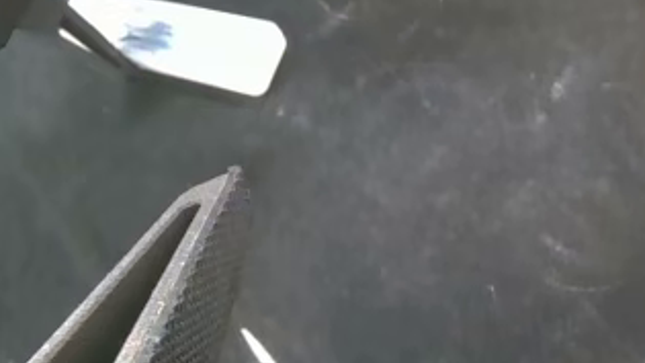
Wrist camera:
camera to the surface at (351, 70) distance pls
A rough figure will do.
0.34 metres
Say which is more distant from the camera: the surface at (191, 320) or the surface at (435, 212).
the surface at (435, 212)
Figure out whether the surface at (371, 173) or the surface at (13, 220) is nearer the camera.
the surface at (371, 173)
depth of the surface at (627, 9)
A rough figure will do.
0.30 metres
